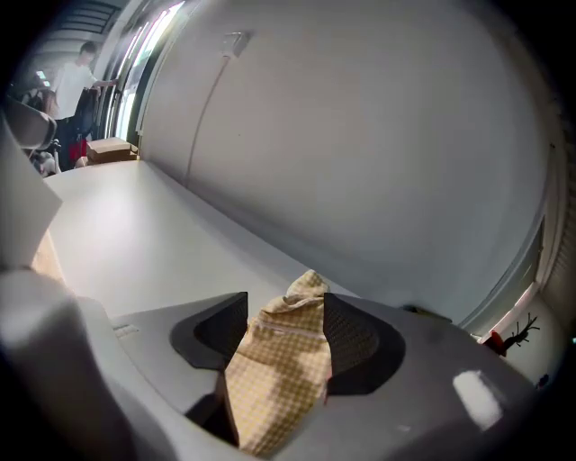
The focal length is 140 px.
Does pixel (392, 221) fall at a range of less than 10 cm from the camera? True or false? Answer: false
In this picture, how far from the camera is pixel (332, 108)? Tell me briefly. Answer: The z-distance from the camera to pixel (332, 108) is 26.1 cm.
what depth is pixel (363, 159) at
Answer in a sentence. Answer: The estimated depth of pixel (363, 159) from the camera is 29.3 cm.
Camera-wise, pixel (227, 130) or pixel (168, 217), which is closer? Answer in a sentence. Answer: Between pixel (227, 130) and pixel (168, 217), the lens is nearest to pixel (168, 217).
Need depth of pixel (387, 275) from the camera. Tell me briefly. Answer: The depth of pixel (387, 275) is 39.9 cm.
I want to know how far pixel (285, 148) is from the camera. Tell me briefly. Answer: The depth at pixel (285, 148) is 32.5 cm.
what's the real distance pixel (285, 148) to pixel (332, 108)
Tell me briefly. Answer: The distance of pixel (285, 148) from pixel (332, 108) is about 15.7 cm.
